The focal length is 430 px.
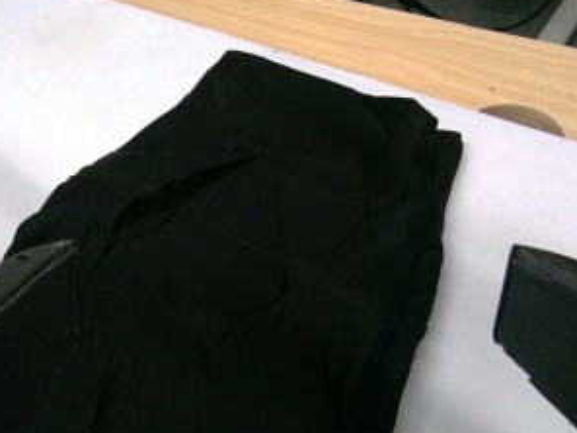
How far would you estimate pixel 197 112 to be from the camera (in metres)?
0.24

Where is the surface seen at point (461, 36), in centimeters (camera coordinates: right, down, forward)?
(11.5, -12.1, 29.9)

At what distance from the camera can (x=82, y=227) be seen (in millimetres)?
198

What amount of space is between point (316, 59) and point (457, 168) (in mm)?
146

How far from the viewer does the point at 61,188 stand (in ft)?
0.70

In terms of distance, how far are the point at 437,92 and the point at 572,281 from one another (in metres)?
0.22

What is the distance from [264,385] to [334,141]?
12.0cm

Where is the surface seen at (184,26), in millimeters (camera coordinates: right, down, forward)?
(-80, -145, 317)

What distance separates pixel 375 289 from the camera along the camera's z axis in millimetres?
154

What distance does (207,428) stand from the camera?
0.15 m

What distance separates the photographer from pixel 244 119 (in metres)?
0.24

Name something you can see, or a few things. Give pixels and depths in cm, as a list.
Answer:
- garment (262, 252): 17.1 cm

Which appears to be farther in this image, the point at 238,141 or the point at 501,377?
the point at 238,141

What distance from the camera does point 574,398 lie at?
0.235ft

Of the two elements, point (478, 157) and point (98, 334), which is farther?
point (478, 157)

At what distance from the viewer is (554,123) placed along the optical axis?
24.7 cm

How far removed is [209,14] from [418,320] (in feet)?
1.03

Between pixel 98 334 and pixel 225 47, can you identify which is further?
pixel 225 47
